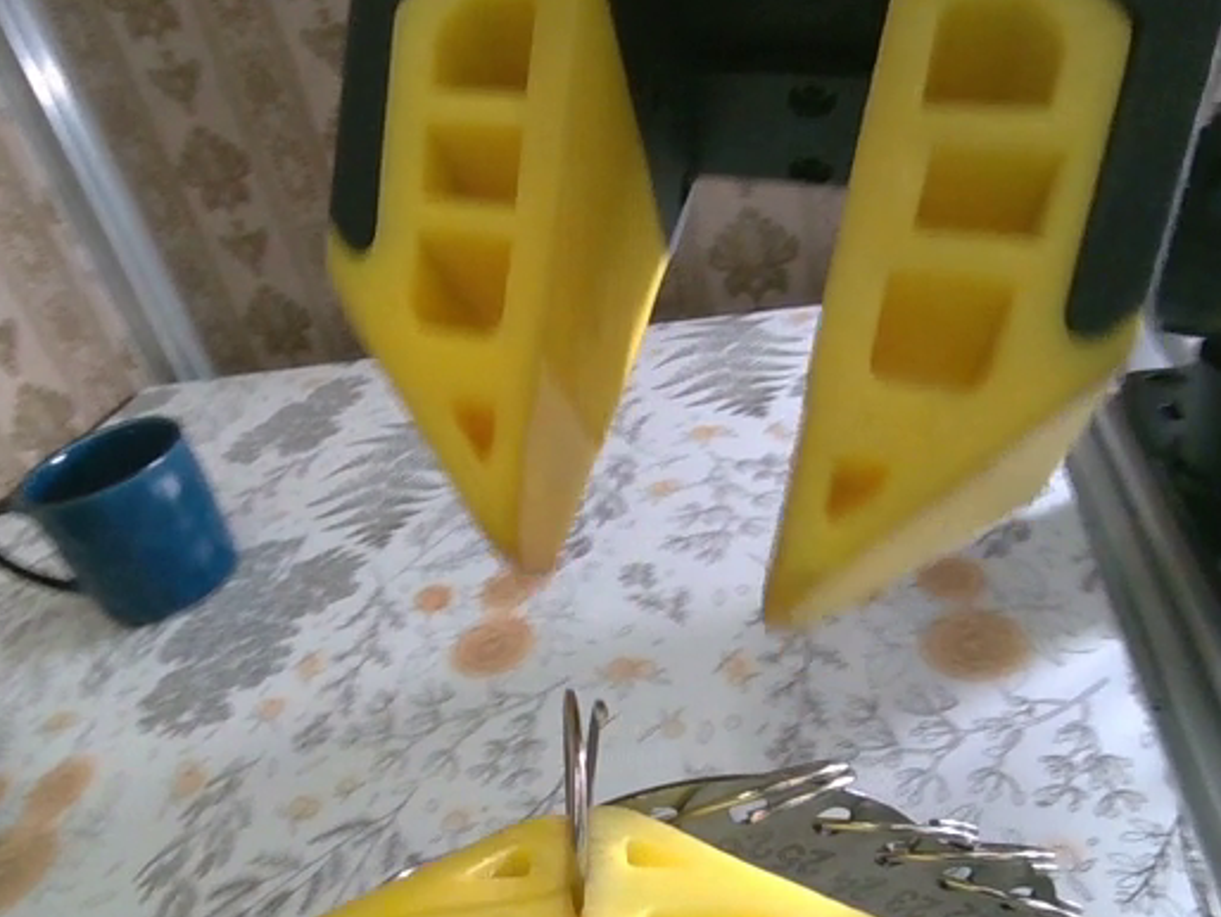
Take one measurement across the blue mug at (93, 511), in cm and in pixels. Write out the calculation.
Actual size ~ 10.9 cm
Edges: (63, 450), (149, 622)
Apparent size = sqrt((149 - 63)**2 + (622 - 450)**2) = 192 px
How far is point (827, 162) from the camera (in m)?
0.134
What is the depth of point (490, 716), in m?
0.384
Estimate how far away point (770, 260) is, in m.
0.685
